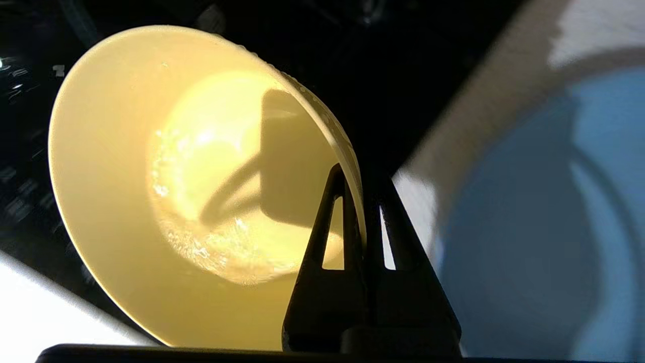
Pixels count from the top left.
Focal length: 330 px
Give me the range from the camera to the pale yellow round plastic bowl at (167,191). Roughly 0.176 meters from the viewpoint.
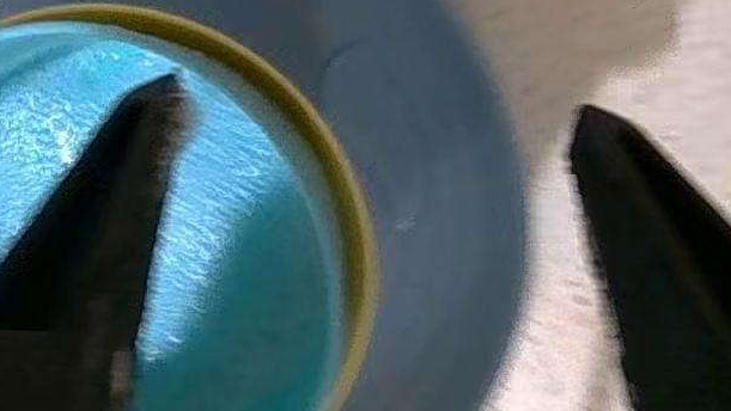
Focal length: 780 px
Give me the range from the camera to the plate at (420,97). Roughly 0.205 meters from the viewpoint.
